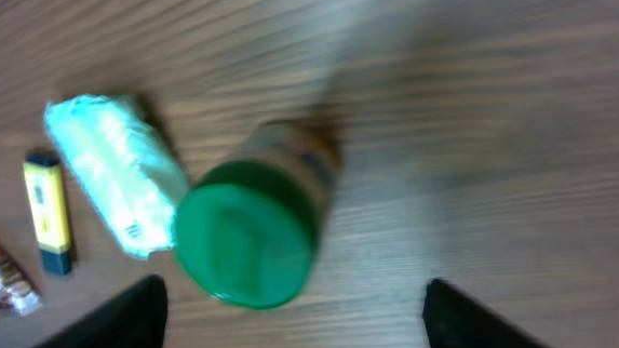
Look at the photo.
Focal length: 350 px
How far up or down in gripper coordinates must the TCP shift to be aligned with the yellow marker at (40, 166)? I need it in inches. Down 1.5 inches.
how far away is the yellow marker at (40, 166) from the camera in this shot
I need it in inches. 10.3 inches.
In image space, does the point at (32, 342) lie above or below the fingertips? Below.
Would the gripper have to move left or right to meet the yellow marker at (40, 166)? Left.
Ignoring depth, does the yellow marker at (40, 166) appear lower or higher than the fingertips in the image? Higher.
